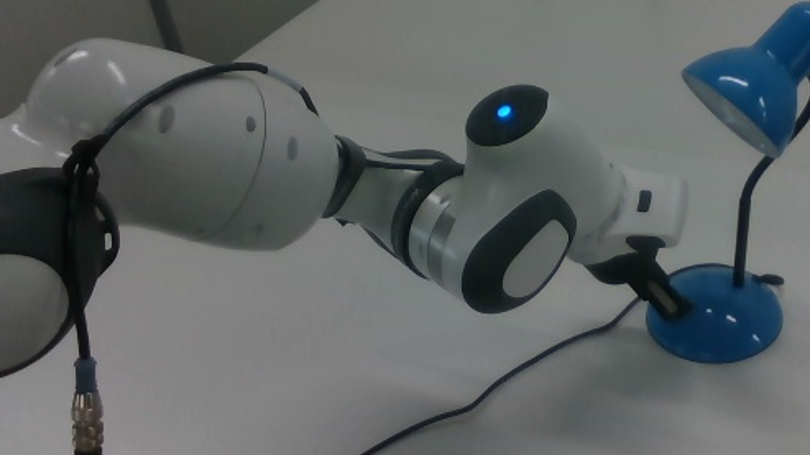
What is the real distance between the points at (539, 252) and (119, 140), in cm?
34.2
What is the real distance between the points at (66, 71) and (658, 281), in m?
0.556
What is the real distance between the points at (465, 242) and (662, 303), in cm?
24.7
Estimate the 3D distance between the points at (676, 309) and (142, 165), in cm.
53.1
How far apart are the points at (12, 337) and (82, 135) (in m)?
0.114
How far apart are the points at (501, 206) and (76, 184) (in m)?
0.334
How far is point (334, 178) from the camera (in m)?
0.644
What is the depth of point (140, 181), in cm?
55.6
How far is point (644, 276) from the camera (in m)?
0.913
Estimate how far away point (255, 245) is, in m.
0.628
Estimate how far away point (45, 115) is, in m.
0.543
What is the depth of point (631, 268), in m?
0.899
